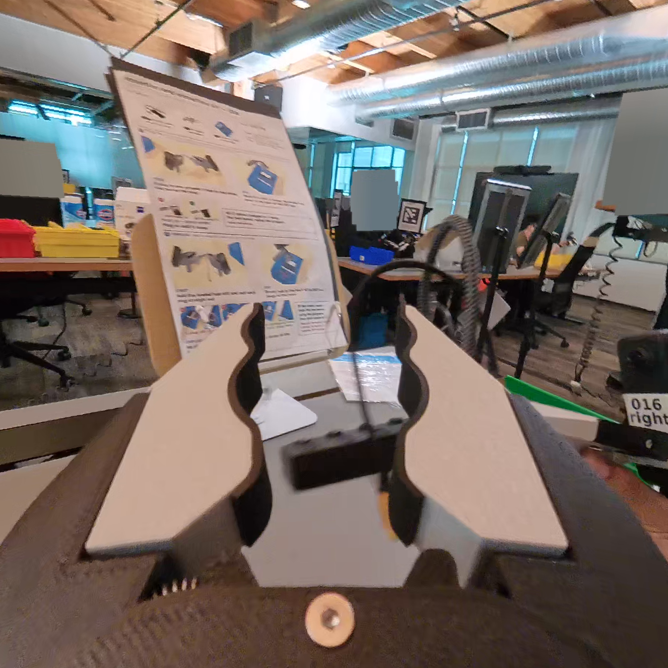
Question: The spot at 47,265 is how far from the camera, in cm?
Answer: 150.1 cm or so.

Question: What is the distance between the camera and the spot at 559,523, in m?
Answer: I'd estimate 0.065 m.

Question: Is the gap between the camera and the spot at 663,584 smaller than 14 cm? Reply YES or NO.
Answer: YES

